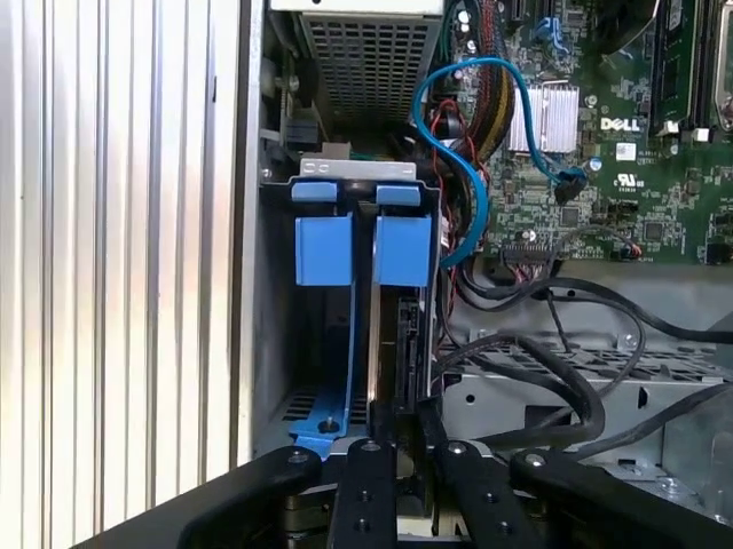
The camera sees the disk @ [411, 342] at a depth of 7.1 in.
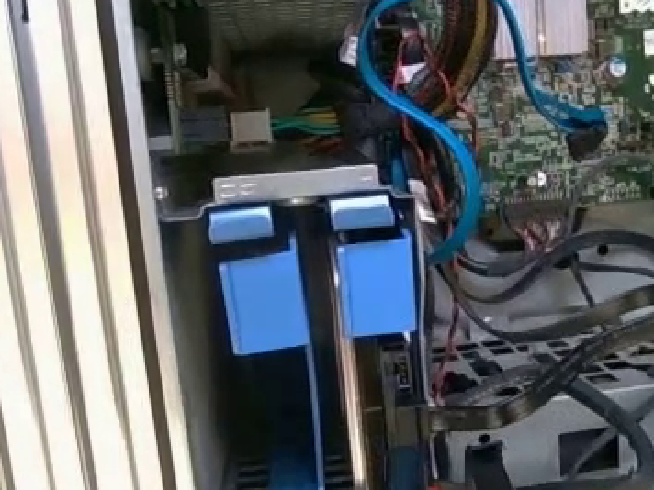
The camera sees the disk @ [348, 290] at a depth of 7.9 in.
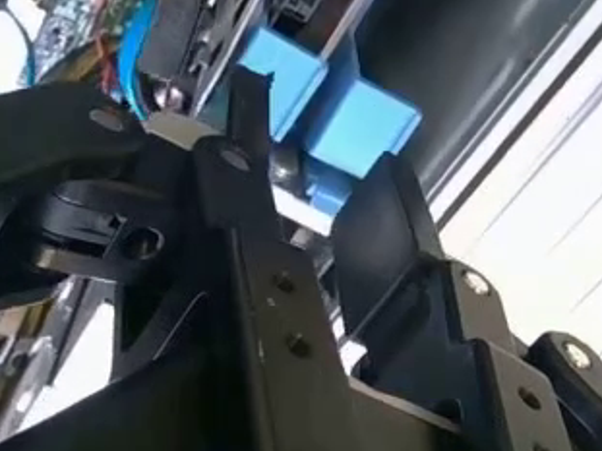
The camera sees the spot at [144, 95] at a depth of 9.4 in.
